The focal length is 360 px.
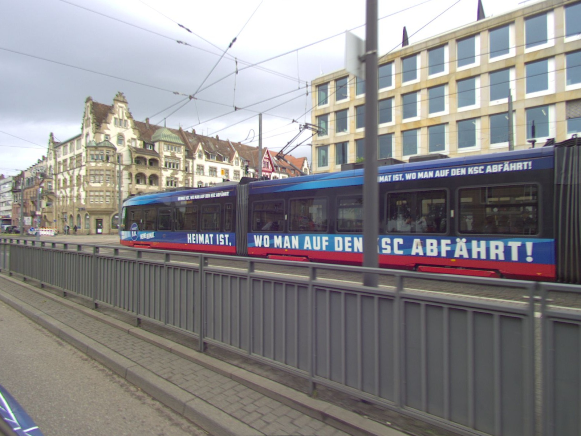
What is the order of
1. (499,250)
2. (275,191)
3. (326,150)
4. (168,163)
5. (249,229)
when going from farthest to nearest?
(168,163), (326,150), (249,229), (275,191), (499,250)

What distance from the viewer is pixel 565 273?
7.90m

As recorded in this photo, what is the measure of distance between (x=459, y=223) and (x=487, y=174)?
134 cm

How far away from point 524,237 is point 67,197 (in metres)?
82.3

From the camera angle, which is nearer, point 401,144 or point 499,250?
point 499,250

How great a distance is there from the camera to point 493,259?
8860 millimetres

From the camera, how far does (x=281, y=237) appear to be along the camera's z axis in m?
13.6

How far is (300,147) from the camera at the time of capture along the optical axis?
15107 mm

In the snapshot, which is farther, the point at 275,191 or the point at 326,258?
the point at 275,191

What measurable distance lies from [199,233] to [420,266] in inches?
423

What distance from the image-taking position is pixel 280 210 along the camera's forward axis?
16775 mm

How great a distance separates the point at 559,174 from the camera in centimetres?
809

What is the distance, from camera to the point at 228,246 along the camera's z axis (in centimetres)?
1569

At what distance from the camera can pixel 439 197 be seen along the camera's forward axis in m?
12.2

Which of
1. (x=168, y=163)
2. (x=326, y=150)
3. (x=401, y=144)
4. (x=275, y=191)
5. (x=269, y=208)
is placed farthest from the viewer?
(x=168, y=163)

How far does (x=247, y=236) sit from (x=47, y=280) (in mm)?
8542

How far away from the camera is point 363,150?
243 cm

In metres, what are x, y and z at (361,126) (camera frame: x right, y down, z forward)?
(0.50, -0.63, 2.57)

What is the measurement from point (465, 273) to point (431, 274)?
93 cm

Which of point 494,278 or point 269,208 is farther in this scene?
point 269,208

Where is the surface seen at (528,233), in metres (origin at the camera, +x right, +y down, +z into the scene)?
(5.48, 0.34, 8.39)

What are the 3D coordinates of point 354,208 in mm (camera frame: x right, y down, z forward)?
(2036, -293, 11523)

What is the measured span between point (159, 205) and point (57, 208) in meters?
72.0
